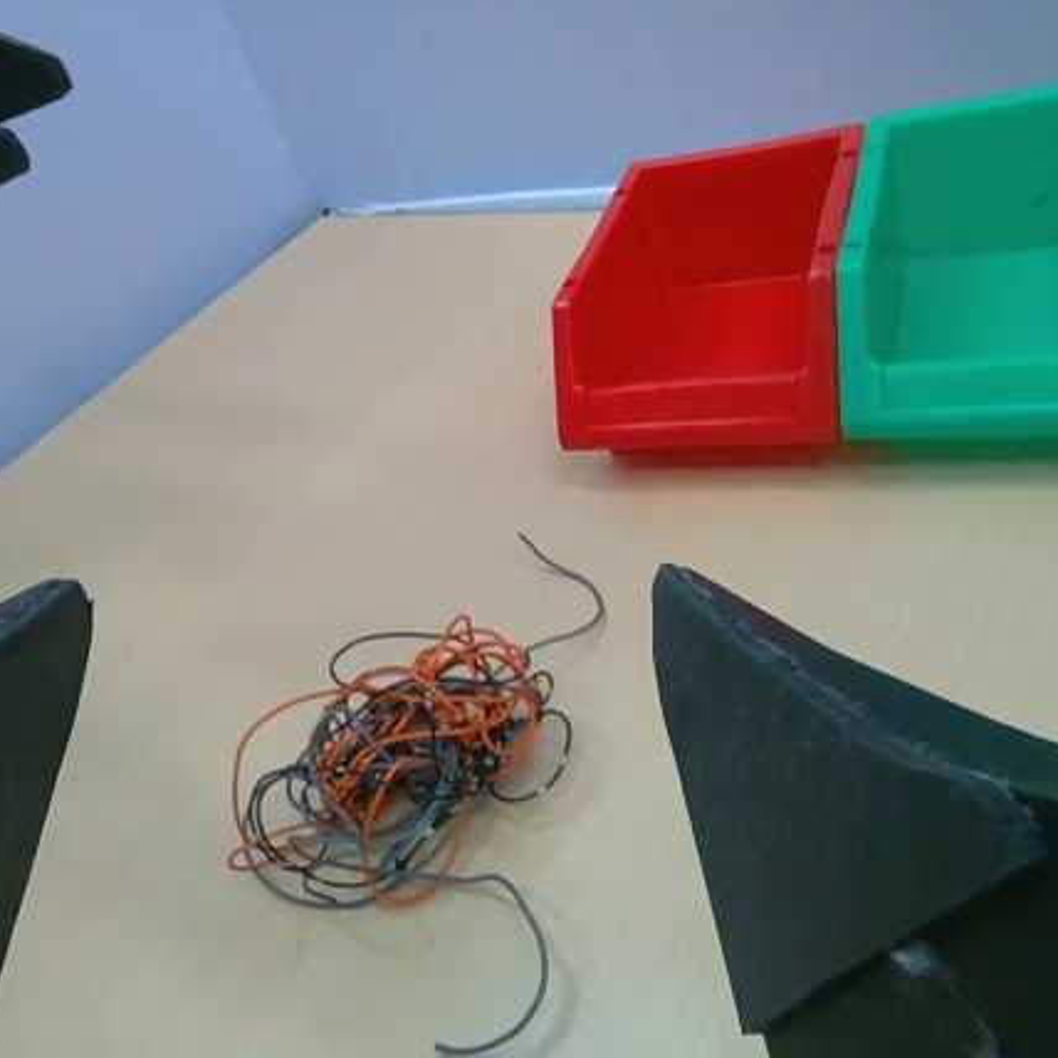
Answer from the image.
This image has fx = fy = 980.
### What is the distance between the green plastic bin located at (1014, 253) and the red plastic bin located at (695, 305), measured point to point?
15.2cm

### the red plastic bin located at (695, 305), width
11.7cm

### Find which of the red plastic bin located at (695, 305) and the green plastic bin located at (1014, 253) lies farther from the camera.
the red plastic bin

